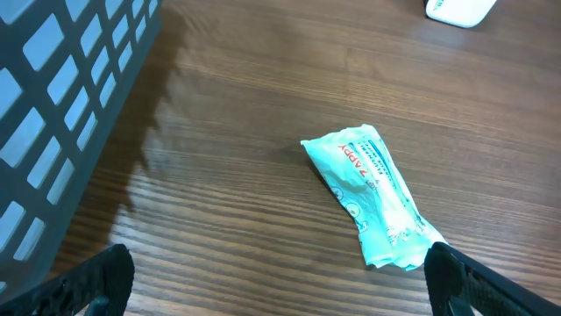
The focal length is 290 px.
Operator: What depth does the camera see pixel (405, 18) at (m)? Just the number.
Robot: 0.421
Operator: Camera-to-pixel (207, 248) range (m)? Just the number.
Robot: 0.211
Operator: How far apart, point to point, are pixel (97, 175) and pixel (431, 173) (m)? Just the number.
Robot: 0.300
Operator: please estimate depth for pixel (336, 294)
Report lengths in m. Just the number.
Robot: 0.209
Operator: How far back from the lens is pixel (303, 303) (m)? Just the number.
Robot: 0.203
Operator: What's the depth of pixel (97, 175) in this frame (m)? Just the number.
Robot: 0.224
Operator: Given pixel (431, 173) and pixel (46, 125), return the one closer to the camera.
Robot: pixel (46, 125)
